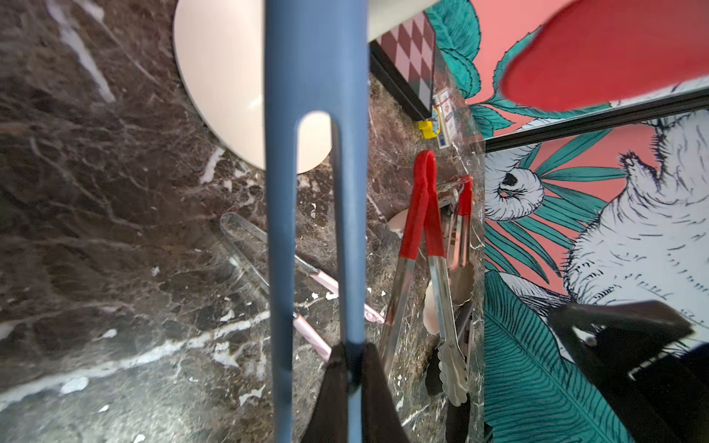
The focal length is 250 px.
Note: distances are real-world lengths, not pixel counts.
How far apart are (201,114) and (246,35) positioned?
2.72 inches

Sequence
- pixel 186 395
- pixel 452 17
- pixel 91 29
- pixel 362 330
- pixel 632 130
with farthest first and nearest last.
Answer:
1. pixel 632 130
2. pixel 452 17
3. pixel 186 395
4. pixel 91 29
5. pixel 362 330

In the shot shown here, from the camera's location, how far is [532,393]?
1.917 feet

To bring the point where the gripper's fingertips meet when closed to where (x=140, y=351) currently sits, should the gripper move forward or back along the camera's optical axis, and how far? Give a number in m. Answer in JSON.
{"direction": "forward", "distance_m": 0.034}

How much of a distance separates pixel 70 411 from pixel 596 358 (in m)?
0.298

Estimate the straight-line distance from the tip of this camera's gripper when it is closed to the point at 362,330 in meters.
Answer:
0.020

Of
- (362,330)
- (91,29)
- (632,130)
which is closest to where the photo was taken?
(362,330)

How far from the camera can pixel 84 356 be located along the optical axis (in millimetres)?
114

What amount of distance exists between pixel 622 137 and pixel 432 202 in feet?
2.247

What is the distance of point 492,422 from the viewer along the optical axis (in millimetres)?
617

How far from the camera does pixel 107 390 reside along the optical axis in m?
0.119

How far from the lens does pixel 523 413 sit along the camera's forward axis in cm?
58.4

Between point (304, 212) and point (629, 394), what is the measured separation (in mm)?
254

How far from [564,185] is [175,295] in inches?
33.86

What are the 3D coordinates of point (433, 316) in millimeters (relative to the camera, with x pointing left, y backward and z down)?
(-136, -394, 152)

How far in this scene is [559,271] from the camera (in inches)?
24.23

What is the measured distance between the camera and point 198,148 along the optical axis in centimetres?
15.5

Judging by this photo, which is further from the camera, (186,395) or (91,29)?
(186,395)

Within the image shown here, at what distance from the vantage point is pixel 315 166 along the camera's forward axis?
0.221m

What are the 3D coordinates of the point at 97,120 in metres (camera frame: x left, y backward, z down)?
(0.123, -0.122, -0.044)

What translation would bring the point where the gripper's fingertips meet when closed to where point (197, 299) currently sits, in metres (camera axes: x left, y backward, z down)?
(0.091, -0.054, -0.002)

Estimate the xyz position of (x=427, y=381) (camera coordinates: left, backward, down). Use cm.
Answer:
(-11.3, -35.2, 22.2)

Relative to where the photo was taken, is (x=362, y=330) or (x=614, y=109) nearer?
(x=362, y=330)

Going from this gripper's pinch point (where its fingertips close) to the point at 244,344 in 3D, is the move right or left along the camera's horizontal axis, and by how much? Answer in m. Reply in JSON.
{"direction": "left", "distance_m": 0.071}

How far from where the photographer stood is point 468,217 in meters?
0.455

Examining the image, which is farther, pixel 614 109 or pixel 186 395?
pixel 614 109

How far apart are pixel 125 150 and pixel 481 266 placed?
2.303 feet
